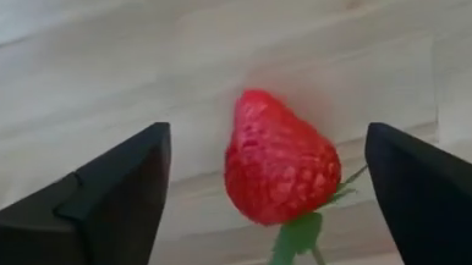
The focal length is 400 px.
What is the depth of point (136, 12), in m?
0.103
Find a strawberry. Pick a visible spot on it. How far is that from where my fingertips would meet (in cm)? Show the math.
Where the fingertips would meet: pixel (278, 144), depth ≈ 11.0 cm
Strawberry: pixel (283, 166), depth ≈ 9.9 cm
Ahead = object depth - fingertip depth = 9.9 - 11.0 = -1.1 cm
Right of the fingertips ≈ 0.0 cm
Down from the fingertips ≈ 0.4 cm
Total distance = √(ahead² + right² + down²) = √((-1.1)² + 0.0² + 0.4²) = 1.2 cm
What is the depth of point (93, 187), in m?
0.068
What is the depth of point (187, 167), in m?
0.135
